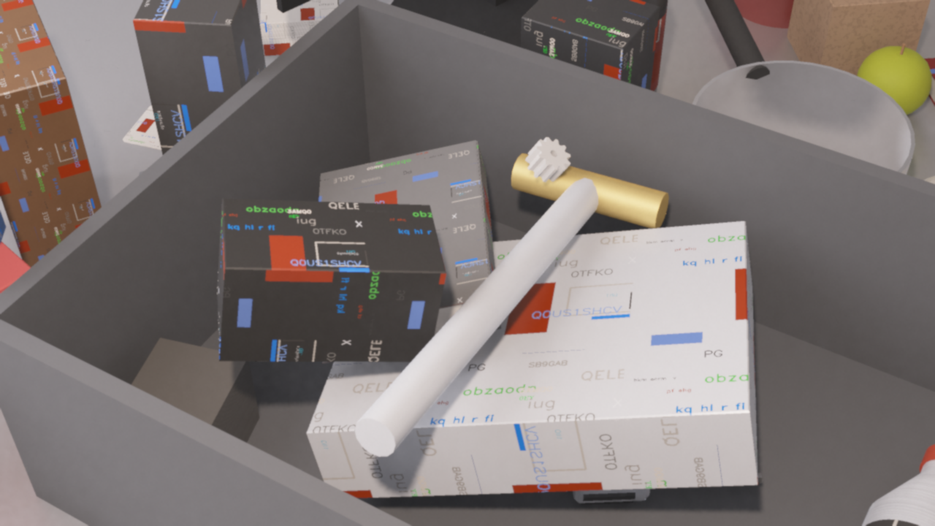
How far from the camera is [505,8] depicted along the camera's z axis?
125.8 cm

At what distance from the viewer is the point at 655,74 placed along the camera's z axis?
3.606 ft

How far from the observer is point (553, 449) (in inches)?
30.00

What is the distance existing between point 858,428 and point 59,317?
0.54m

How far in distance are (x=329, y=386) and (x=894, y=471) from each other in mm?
384

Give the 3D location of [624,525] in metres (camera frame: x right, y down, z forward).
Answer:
(0.102, 0.171, 0.839)

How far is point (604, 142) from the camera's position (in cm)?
93.3

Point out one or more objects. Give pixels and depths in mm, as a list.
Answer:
- hammer (503, 292): 787 mm

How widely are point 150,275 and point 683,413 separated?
37.0 centimetres

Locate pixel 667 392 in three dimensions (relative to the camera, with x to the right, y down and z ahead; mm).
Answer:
(116, 75, 749)

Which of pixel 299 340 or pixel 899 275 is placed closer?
pixel 299 340

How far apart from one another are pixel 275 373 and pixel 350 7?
0.28m

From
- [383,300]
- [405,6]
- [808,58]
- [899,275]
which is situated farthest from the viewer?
[405,6]

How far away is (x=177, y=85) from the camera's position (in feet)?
3.00

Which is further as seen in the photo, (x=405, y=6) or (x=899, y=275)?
(x=405, y=6)

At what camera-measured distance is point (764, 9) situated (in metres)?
1.24

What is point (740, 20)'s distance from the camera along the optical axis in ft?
3.53

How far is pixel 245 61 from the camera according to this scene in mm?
917
